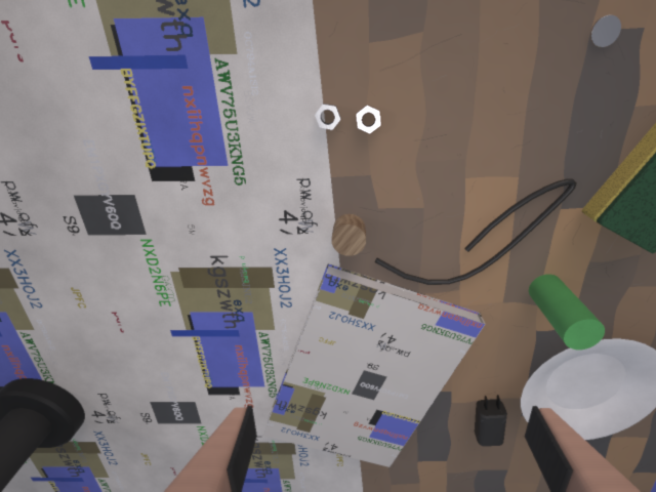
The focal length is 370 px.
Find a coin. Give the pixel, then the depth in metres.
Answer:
(605,31), 0.228 metres

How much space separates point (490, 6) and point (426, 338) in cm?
26.2

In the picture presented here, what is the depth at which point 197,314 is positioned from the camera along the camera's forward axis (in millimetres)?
361

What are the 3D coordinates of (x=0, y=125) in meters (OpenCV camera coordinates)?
(-0.246, -0.090, 0.294)

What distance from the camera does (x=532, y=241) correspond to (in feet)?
0.98

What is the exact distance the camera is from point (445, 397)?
1.272 feet

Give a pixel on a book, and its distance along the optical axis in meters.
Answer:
(368, 366), 0.353 meters

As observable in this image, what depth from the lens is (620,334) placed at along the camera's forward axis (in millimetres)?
335

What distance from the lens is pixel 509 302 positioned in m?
0.33

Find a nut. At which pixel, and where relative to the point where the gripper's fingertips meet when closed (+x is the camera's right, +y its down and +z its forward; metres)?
(374, 124), offset (0.016, -0.136, 0.160)

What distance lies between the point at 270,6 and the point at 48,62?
162mm

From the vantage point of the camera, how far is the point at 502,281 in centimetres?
31.9

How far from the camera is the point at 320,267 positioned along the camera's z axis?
0.33 m

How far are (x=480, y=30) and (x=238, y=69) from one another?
0.17 metres

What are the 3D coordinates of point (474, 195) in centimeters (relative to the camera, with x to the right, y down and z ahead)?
(11.8, -4.0, 28.7)

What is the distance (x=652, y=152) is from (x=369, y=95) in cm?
20.4

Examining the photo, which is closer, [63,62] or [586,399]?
[63,62]

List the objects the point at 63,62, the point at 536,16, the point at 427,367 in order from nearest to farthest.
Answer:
the point at 536,16, the point at 63,62, the point at 427,367

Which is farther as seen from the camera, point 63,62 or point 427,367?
point 427,367

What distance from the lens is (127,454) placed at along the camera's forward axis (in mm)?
467

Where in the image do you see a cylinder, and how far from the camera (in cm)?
(349, 235), 28.6 cm
